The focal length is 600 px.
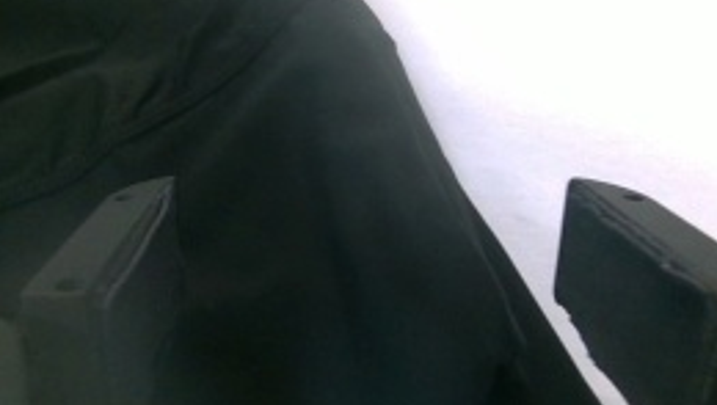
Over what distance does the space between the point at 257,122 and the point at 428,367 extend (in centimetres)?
7.9

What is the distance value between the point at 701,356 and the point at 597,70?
0.442 feet

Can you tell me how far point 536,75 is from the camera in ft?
0.61

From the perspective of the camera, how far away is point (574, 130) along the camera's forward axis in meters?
0.17

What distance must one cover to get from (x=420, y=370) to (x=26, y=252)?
0.10m

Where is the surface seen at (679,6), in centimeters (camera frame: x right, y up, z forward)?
(10.5, 6.4, 20.0)

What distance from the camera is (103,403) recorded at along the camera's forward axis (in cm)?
6.2

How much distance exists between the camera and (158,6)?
0.588ft

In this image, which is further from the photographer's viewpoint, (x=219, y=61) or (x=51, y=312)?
(x=219, y=61)

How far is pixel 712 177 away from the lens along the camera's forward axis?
0.552 ft

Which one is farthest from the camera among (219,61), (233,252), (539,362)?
(219,61)

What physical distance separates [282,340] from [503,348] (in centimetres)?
4.2

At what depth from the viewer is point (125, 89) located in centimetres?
16.6

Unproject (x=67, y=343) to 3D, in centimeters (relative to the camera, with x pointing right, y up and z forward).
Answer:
(-3.1, -1.5, 6.1)

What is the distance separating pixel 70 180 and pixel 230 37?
61 millimetres

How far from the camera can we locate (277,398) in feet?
0.37

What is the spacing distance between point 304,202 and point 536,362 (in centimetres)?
6.2

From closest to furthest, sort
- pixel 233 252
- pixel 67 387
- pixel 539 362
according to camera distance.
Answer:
pixel 67 387 → pixel 539 362 → pixel 233 252

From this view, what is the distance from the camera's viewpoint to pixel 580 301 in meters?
0.10

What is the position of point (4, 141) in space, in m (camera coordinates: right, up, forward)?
(-0.099, 0.017, 0.160)

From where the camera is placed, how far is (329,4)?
0.17 metres

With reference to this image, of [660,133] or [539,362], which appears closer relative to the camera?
[539,362]

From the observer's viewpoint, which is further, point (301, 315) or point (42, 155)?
point (42, 155)
